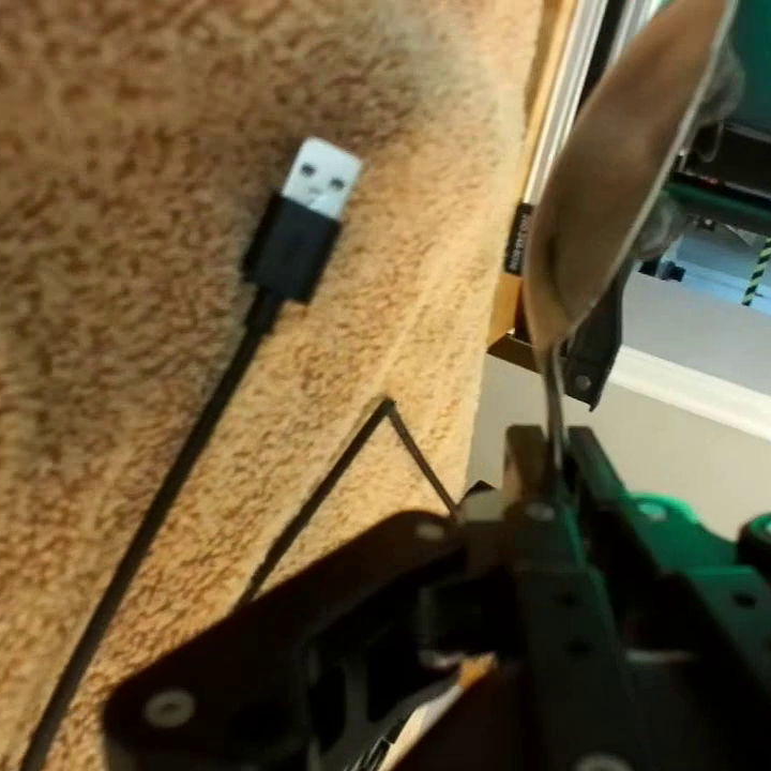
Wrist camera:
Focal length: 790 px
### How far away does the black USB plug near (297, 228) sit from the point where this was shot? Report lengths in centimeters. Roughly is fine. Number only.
15

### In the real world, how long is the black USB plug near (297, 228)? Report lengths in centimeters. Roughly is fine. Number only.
4

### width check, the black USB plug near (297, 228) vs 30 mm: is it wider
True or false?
false

